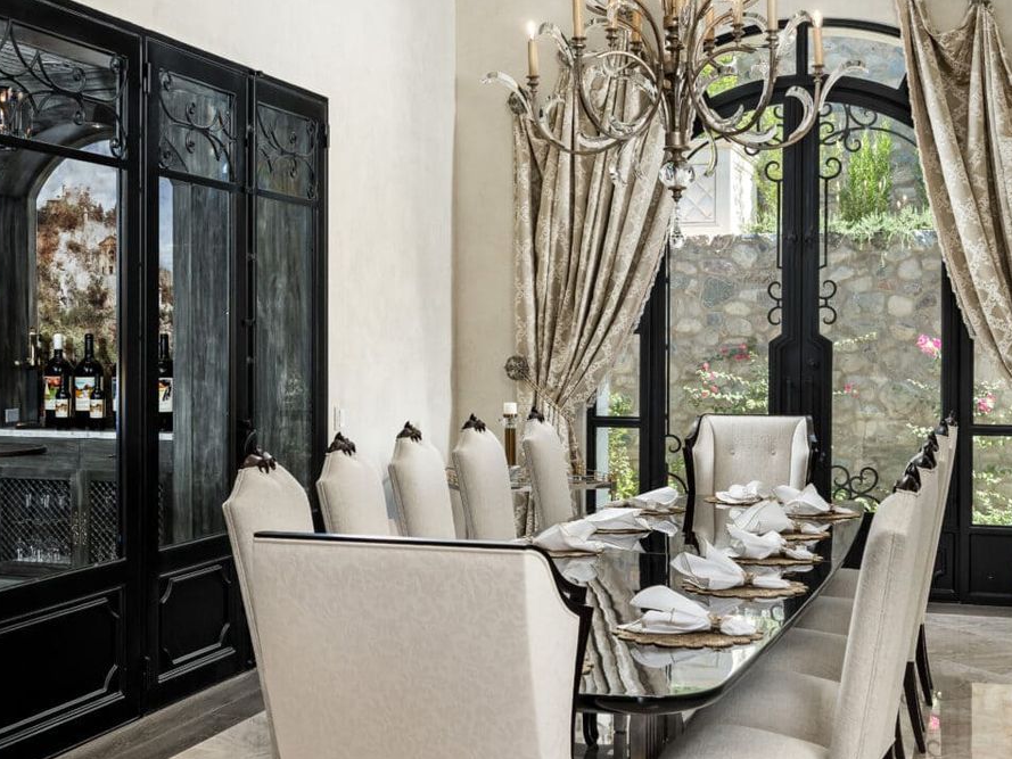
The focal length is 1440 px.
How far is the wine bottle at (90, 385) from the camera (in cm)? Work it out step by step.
Endpoints: (89, 332), (89, 427)
Actual size: about 30.7 cm
Apparent size = 427 - 332 = 95 px
Depth = focal length * actual size / apparent size = 1440 * 30.7 / 95 = 465.3 cm
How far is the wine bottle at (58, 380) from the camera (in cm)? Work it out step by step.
Endpoints: (58, 333), (58, 427)
Actual size: about 29.7 cm
Apparent size = 427 - 333 = 94 px
Depth = focal length * actual size / apparent size = 1440 * 29.7 / 94 = 455.0 cm
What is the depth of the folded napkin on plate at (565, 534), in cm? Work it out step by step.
Endpoints: (534, 545), (607, 545)
Actual size: about 21.4 cm
Apparent size = 607 - 534 = 73 px
Depth = focal length * actual size / apparent size = 1440 * 21.4 / 73 = 422.1 cm
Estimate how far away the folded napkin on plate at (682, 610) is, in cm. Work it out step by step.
Endpoints: (623, 625), (759, 629)
Actual size: about 29.3 cm
Apparent size = sqrt((759 - 623)^2 + (629 - 625)^2) = 136 px
Depth = focal length * actual size / apparent size = 1440 * 29.3 / 136 = 310.2 cm
